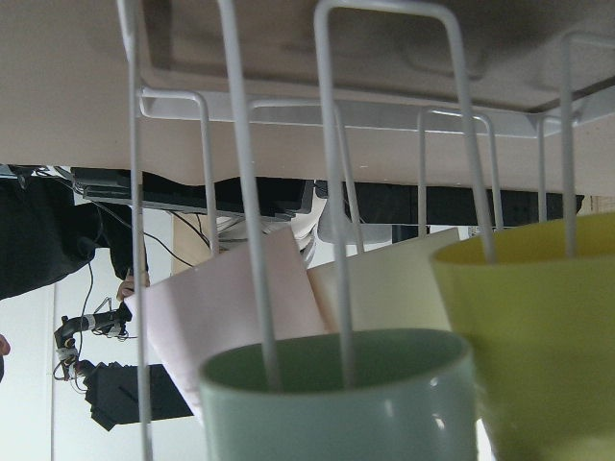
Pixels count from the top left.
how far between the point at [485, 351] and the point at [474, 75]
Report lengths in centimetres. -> It comes to 14.5 centimetres.
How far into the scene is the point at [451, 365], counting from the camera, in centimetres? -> It's 11.0 centimetres away.
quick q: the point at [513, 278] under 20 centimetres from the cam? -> Yes.
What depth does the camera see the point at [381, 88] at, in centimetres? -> About 23.6 centimetres.
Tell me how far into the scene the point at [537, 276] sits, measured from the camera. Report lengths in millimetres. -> It's about 116 millimetres away.
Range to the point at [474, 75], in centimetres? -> Maybe 21.9 centimetres.
